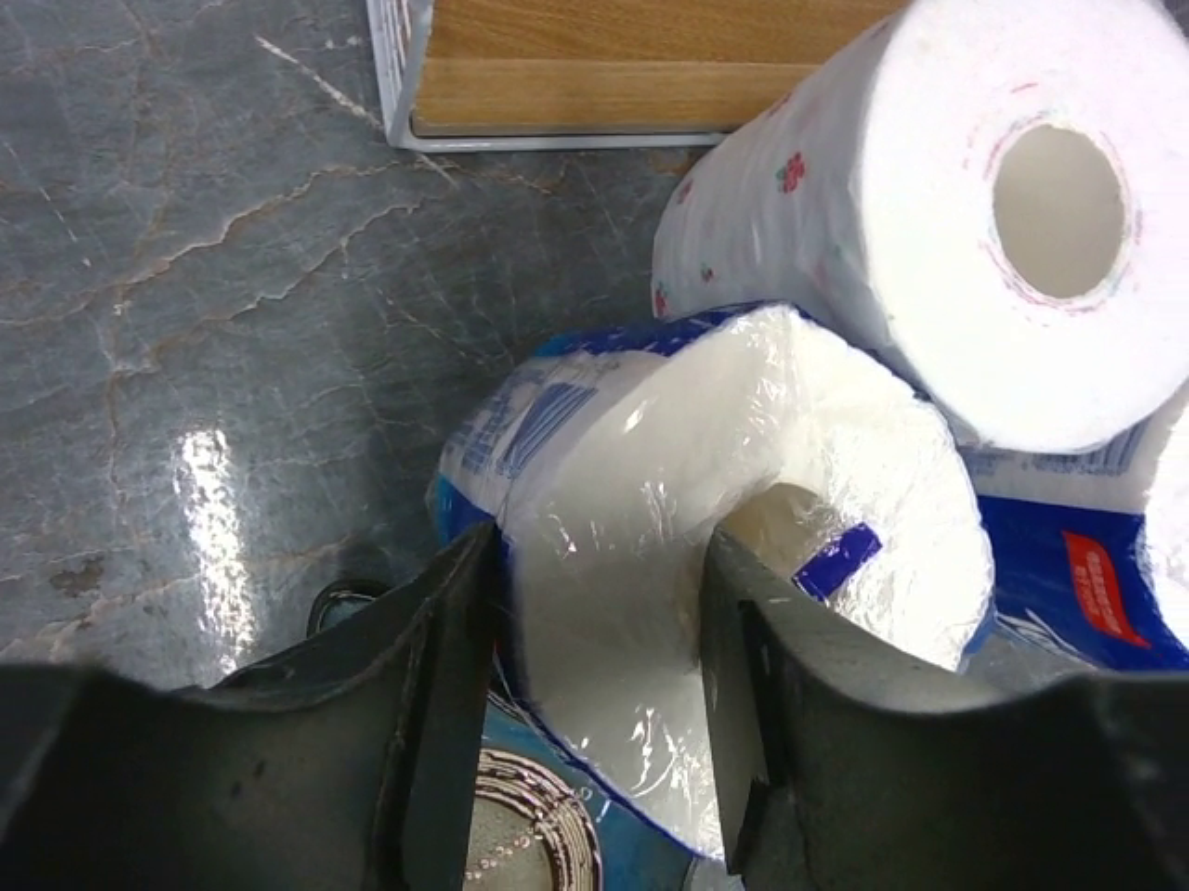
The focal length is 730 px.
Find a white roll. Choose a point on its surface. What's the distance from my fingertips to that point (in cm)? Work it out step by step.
Where the fingertips would meet: pixel (596, 539), depth ≈ 14.9 cm
White roll: pixel (628, 440), depth ≈ 12.6 cm
Ahead = object depth − fingertip depth = 12.6 − 14.9 = -2.3 cm
Right of the fingertips ≈ 0.6 cm
Down from the fingertips ≈ -2.0 cm
Straight-line distance = √(ahead² + right² + down²) = √((-2.3)² + 0.6² + (-2.0)²) = 3.1 cm
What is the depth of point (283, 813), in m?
0.053
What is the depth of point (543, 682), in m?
0.125
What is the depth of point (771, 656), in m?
0.084
